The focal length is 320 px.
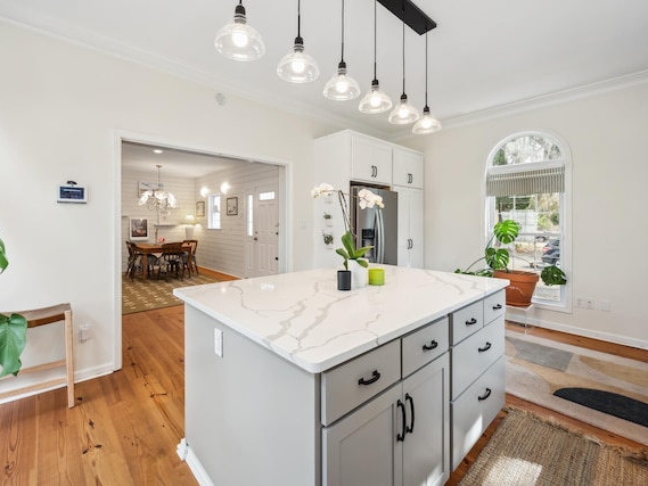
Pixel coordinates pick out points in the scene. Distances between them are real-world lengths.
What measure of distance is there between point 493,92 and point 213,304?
385 centimetres

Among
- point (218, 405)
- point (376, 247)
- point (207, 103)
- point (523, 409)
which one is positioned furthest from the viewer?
point (376, 247)

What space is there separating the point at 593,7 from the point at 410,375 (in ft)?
9.29

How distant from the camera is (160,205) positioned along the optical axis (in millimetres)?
7956

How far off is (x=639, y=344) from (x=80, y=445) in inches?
193

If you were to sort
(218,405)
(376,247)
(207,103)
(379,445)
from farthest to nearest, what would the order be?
1. (376,247)
2. (207,103)
3. (218,405)
4. (379,445)

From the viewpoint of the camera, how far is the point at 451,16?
2.33 metres

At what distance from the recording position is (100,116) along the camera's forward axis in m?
2.54

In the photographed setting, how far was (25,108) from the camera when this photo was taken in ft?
7.33

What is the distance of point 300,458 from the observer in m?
0.99

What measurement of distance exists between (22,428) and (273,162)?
3.10 metres

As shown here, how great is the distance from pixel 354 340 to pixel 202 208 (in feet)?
27.2

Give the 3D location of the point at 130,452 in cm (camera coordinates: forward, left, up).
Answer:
(174, 109, -118)

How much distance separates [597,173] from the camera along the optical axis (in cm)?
354

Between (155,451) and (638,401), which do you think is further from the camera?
(638,401)

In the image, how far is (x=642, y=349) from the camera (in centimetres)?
330

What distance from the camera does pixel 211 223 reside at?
26.9 feet

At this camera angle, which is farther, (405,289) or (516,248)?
(516,248)

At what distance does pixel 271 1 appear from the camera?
2164 mm

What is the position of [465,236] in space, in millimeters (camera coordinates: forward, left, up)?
(4503, -1976, 94)

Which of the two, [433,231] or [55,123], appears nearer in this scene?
[55,123]

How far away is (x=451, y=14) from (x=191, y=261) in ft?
22.2

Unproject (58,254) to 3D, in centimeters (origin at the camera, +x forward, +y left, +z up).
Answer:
(239, 206, -9)
